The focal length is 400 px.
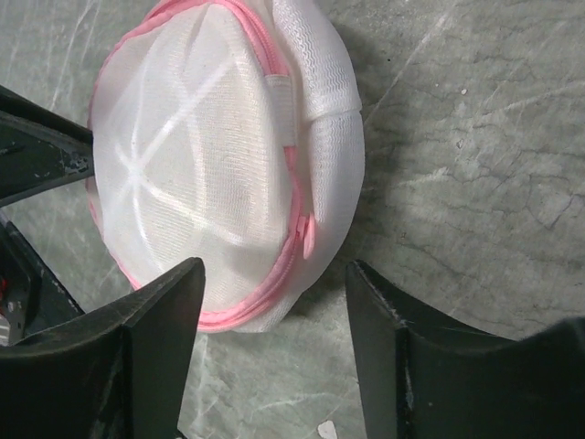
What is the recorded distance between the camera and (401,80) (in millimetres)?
154

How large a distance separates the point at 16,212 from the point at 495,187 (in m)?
0.467

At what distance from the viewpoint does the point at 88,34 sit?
32.1cm

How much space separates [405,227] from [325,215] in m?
0.034

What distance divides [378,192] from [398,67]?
4.9 cm

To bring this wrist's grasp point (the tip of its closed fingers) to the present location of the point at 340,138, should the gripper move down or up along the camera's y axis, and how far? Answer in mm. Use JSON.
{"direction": "up", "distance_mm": 45}

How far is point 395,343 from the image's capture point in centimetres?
7.9

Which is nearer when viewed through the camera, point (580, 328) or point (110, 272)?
point (580, 328)

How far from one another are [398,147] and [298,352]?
0.333 ft

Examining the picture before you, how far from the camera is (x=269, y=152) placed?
132 millimetres

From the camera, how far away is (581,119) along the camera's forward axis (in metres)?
0.118

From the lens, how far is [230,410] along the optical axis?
21.1 cm

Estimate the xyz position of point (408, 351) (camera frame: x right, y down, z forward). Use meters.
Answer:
(0.021, 0.024, 0.071)

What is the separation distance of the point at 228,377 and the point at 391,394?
0.492 ft

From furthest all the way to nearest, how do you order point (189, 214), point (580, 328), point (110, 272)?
point (110, 272) → point (189, 214) → point (580, 328)

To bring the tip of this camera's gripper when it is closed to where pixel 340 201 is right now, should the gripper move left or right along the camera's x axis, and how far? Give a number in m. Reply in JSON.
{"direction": "right", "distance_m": 0.023}

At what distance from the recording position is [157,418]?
9.7cm

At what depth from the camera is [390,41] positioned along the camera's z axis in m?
0.157

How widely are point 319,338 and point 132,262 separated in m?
0.095

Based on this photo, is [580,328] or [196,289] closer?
[580,328]

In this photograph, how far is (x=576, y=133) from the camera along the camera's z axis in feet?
0.390

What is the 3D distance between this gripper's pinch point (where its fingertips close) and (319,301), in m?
0.037

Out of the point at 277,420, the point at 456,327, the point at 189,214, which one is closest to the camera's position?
the point at 456,327

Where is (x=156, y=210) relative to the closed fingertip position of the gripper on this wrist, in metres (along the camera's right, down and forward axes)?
(-0.051, -0.022, 0.017)

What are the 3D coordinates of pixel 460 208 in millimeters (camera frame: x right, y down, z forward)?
(59, -4, 140)

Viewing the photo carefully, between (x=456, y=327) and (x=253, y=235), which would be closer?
(x=456, y=327)

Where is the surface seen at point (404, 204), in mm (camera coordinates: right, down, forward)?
(43, -6, 152)
